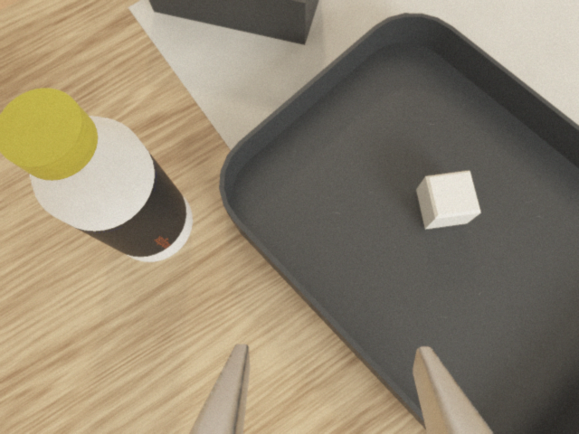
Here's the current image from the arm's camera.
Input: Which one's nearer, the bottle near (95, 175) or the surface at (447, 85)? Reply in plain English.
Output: Should be the bottle near (95, 175).
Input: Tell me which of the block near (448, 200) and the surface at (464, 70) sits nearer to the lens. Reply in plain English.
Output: That's the block near (448, 200).
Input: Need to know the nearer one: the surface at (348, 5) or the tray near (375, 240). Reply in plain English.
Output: The tray near (375, 240) is closest.
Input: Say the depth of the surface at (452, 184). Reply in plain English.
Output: I'd estimate 24.8cm.
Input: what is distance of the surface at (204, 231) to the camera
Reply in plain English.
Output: About 27.4cm from the camera.
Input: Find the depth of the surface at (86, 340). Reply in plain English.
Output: About 25.9cm from the camera.
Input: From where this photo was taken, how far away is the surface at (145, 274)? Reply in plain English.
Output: Looks like 26.8cm.
